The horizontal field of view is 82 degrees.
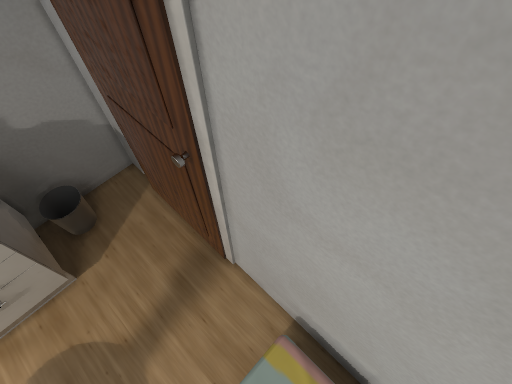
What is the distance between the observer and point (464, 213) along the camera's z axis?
433 mm

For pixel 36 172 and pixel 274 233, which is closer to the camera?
pixel 274 233

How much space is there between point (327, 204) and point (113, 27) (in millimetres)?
742

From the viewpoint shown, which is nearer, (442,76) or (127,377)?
(442,76)

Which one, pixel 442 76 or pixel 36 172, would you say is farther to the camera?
pixel 36 172

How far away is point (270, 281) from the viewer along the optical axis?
1.539 meters

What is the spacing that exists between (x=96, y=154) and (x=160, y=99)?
1370 millimetres

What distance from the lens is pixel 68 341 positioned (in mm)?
1642

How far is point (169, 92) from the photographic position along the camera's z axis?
2.739ft

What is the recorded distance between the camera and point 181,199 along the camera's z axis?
1.625 meters

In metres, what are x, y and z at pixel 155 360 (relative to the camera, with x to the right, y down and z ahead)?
(-0.541, 0.908, 1.593)

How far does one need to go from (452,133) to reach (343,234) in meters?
0.388

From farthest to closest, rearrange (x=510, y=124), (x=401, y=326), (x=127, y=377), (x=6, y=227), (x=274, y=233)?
(x=127, y=377) > (x=6, y=227) > (x=274, y=233) > (x=401, y=326) > (x=510, y=124)

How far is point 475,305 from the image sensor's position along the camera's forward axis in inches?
21.29

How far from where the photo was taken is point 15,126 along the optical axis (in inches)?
60.70

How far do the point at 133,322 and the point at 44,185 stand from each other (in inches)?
40.34

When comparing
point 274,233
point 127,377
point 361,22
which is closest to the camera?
point 361,22

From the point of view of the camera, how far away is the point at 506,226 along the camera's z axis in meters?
0.399

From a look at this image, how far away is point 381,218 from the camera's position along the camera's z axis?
575 mm

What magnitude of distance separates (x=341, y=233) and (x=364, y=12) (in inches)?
19.24

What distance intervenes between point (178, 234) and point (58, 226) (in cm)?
82.8

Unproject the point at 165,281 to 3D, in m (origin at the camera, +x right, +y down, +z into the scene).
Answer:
(-0.556, 0.550, 1.817)

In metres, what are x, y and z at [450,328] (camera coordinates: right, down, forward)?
(0.423, 0.297, 0.644)
